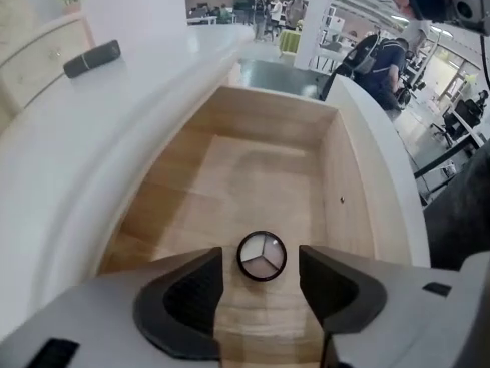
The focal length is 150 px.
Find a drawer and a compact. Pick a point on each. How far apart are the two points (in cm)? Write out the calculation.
Drawer: at (246, 152), depth ≈ 23.1 cm
Compact: at (262, 257), depth ≈ 14.0 cm
Gap in the image plane ≈ 11.9 cm
Depth gap = 23.1 - 14.0 = 9.1 cm
Total distance = √(gap in the image plane² + depth gap²) = √(11.9² + 9.1²) = 15.0 cm
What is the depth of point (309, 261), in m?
0.077
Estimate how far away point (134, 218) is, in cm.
16.0
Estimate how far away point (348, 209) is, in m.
0.137
